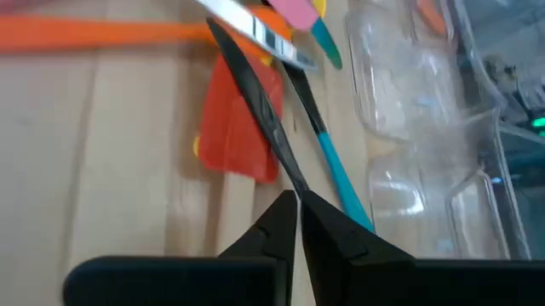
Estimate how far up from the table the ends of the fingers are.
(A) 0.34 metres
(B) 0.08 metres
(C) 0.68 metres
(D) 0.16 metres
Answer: (B)
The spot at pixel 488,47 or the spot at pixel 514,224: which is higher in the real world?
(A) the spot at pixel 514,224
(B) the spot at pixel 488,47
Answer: (B)
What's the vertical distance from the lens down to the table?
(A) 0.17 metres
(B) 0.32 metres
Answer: (A)
